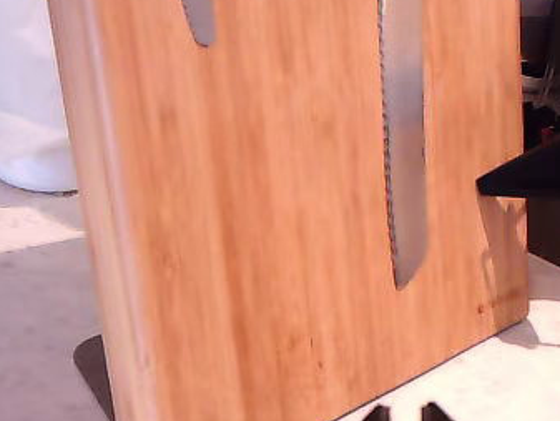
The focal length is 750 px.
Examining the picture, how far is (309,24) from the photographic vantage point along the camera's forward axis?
13.05 inches

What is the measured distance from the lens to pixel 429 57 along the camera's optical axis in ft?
1.30

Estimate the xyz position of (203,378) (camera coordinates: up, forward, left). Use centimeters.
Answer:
(-6.8, 30.5, 3.1)

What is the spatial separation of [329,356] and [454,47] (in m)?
0.18

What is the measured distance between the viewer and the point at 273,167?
32.2cm

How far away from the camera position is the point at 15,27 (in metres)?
0.48

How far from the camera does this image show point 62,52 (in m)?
0.28

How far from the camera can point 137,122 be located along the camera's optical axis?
0.910 feet

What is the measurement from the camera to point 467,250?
422 mm

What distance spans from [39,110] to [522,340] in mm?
333

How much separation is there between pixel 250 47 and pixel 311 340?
132 mm

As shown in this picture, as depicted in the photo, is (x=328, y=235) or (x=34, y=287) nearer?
(x=328, y=235)

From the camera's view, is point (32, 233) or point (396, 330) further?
point (32, 233)

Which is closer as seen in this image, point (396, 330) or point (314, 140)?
point (314, 140)

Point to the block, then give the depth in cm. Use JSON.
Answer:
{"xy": [284, 187], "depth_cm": 32.7}

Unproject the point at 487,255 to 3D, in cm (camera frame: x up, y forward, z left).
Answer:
(-2.6, 43.0, -12.2)

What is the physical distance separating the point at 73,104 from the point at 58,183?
0.934ft

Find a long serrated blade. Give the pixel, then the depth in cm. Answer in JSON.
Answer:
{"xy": [402, 70], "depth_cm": 37.5}

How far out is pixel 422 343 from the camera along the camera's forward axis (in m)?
0.40
